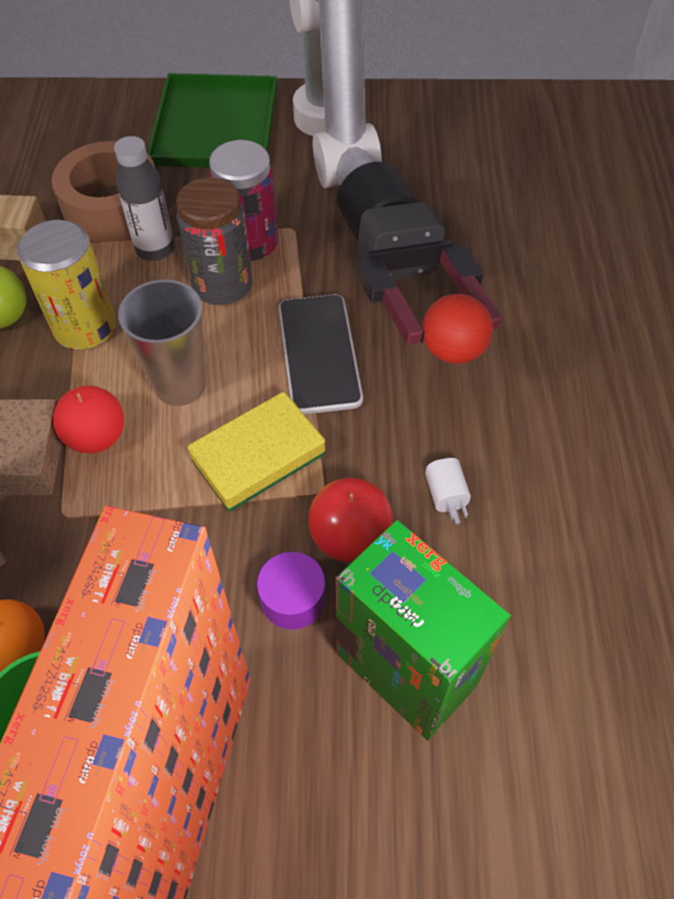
**How far from the plug at (448, 486) is the jar at (252, 190)?**
approximately 36.2cm

**Point (23, 756) is how far from the cylinder at (291, 590)?**
approximately 32.3cm

**How far apart are the sponge at (256, 450) and point (81, 548) in real space, point to point?**
approximately 17.9cm

**From point (257, 104), how far is point (222, 557)?**
approximately 63.6cm

